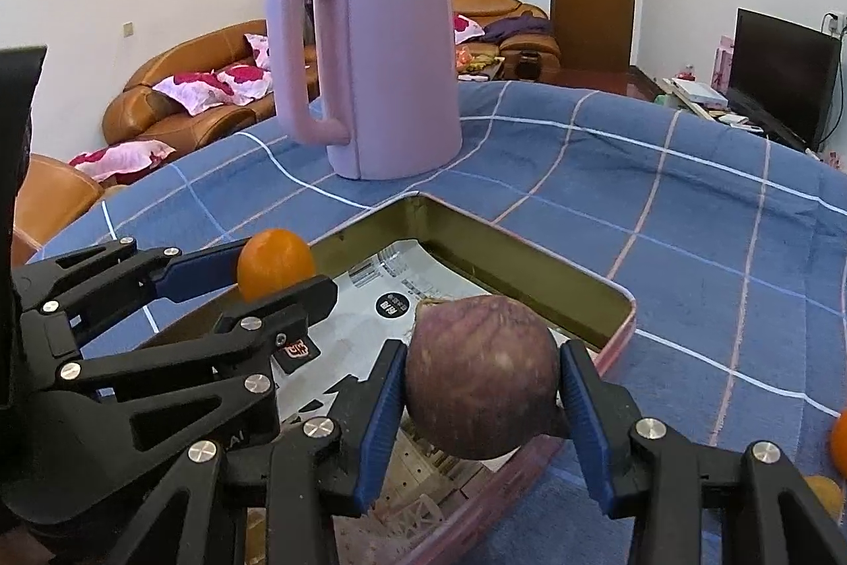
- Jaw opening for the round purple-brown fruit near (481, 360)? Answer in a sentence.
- In reality, the round purple-brown fruit near (481, 360) is 4.0 cm wide.
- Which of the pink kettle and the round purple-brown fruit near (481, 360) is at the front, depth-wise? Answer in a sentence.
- Measured from the camera, the closer of the pink kettle and the round purple-brown fruit near (481, 360) is the round purple-brown fruit.
